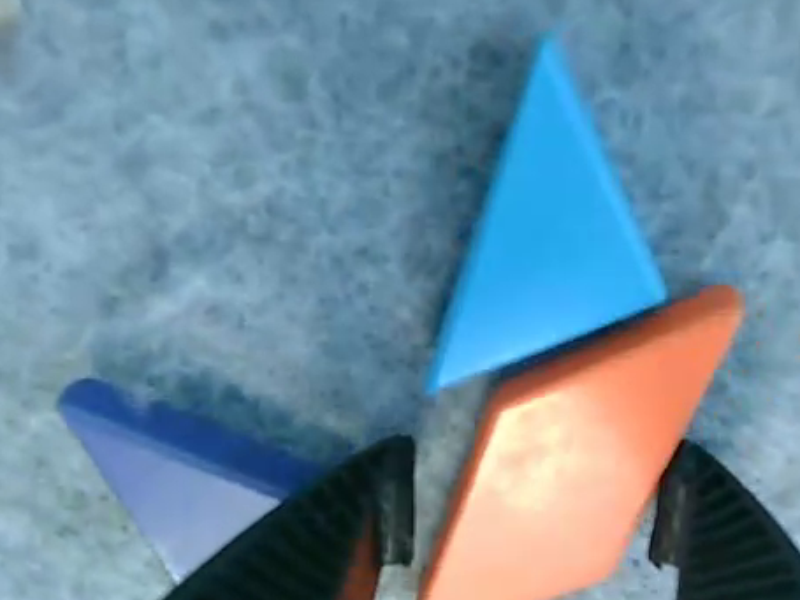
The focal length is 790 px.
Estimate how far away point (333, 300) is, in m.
0.112
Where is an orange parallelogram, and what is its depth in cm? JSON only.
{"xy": [581, 431], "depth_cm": 10.8}
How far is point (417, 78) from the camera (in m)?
0.099
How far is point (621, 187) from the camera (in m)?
0.102
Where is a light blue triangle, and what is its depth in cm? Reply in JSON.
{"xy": [558, 268], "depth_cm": 9.8}
